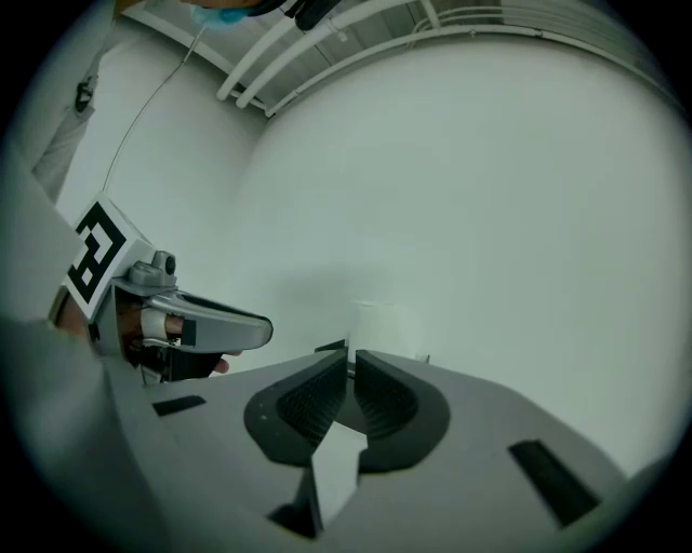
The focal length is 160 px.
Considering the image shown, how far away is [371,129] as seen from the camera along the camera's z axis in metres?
0.44

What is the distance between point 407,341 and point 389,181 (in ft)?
1.19

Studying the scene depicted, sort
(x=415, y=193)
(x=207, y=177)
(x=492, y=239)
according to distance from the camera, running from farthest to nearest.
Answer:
(x=207, y=177) > (x=415, y=193) > (x=492, y=239)

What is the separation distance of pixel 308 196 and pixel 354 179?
0.556ft

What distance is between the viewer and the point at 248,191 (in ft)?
2.63

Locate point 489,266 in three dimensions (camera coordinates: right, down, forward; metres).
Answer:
(0.246, -0.012, 0.233)

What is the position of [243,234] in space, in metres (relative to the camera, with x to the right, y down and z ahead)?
(-0.495, -0.182, 0.690)

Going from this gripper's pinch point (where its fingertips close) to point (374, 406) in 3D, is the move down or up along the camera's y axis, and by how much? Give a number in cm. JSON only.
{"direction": "down", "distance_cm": 2.4}

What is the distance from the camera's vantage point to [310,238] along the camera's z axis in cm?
45.6

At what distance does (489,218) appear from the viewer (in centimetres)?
24.3

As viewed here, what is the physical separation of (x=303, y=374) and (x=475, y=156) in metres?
0.48

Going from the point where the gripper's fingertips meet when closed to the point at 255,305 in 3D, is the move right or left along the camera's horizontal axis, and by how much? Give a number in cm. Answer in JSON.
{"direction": "left", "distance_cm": 32.0}

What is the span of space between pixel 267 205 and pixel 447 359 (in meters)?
0.79

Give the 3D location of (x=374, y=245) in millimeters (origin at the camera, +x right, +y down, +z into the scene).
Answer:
(59, -60, 354)

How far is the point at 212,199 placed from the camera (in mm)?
830

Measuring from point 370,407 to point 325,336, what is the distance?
29.9 centimetres

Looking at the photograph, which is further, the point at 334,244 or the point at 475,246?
the point at 334,244

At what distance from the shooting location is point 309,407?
0.212ft

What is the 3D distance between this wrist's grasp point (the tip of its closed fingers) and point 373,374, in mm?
32

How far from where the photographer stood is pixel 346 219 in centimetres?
40.7

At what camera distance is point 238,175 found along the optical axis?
0.96 meters

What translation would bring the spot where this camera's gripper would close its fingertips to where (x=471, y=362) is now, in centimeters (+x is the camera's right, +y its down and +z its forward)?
(21.5, 9.7, 10.8)

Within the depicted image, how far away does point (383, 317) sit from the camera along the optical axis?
30.2 cm

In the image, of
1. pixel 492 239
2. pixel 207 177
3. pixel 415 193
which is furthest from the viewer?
pixel 207 177

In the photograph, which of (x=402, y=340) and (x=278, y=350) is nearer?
(x=402, y=340)

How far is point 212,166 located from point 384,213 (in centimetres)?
125.2

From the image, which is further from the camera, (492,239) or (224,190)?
(224,190)
